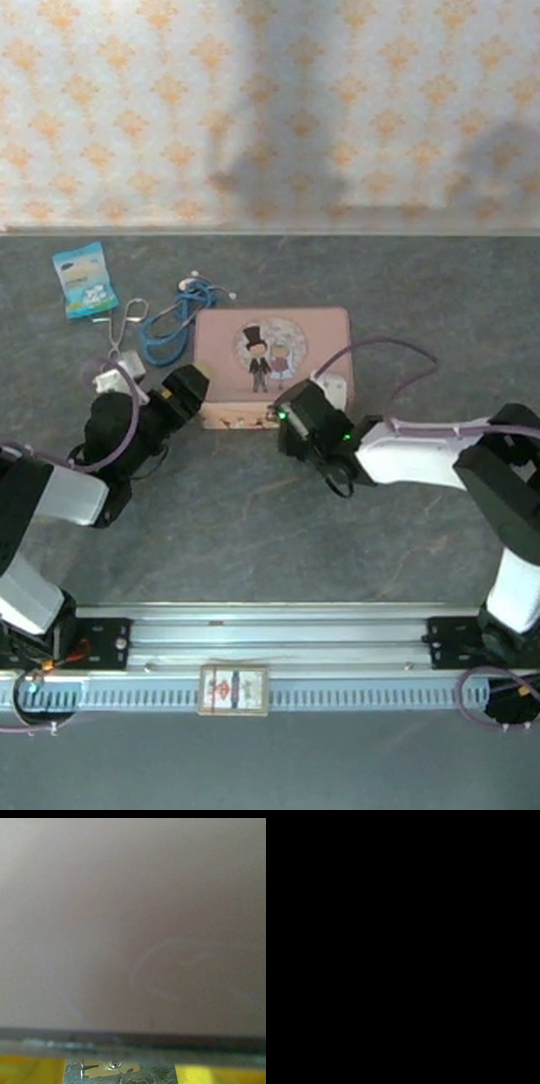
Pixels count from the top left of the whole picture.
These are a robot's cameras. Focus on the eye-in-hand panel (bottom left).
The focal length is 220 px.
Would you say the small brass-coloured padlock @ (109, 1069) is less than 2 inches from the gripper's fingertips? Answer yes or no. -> Yes
